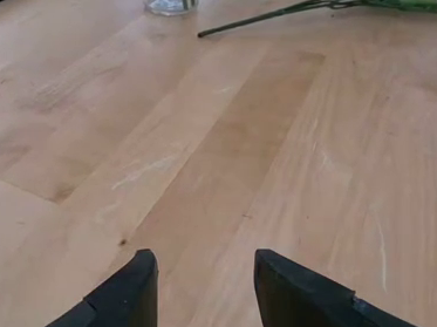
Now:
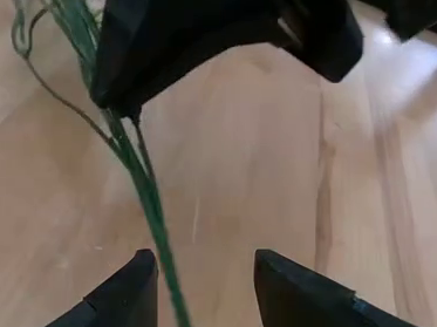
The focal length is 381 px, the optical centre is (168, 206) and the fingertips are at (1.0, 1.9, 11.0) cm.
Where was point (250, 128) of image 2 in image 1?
[429, 159]
